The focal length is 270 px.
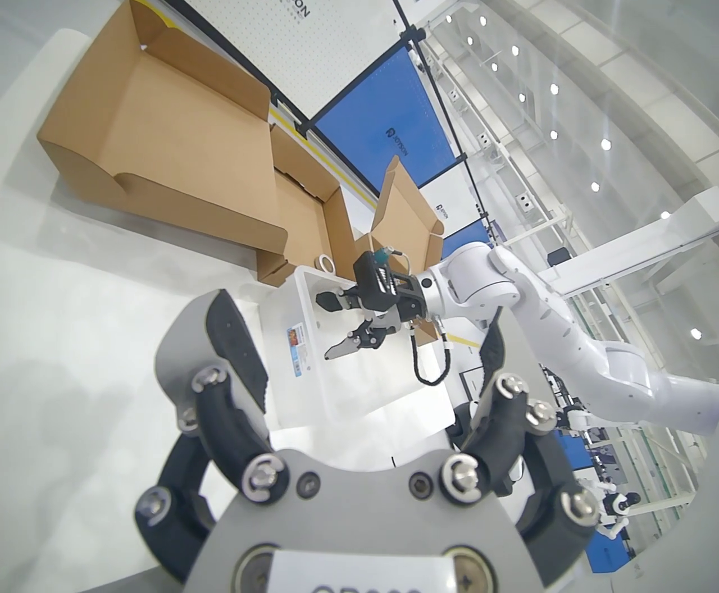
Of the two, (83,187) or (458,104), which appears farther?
(458,104)

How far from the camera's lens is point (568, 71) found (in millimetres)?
4035

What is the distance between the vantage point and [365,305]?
303mm

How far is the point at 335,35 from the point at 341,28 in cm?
5.9

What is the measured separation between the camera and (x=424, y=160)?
2.877m

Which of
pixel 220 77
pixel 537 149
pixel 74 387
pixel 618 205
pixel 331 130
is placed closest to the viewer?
pixel 74 387

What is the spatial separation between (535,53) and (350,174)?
4593 mm

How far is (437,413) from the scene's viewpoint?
77.6 centimetres

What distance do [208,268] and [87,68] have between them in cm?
23.2

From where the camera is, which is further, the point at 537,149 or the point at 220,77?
the point at 537,149

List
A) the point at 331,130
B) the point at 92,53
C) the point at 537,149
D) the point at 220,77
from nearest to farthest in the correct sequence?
1. the point at 92,53
2. the point at 220,77
3. the point at 331,130
4. the point at 537,149

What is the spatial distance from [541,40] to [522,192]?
2603mm

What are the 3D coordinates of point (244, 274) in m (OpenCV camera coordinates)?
(-0.171, -0.034, 0.396)

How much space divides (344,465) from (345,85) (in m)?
2.453

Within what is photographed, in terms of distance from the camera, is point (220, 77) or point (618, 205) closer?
point (220, 77)

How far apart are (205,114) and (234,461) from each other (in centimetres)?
50.7

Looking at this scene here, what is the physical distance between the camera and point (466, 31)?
508.6 centimetres

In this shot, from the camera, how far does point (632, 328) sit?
4.735 meters

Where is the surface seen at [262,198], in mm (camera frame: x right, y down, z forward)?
(-148, -150, 402)

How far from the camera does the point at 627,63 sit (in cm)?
335.6

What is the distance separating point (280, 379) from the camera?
35.3cm

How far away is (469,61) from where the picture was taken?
533.8 centimetres

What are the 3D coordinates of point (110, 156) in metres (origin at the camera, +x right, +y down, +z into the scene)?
(-0.268, -0.151, 0.270)
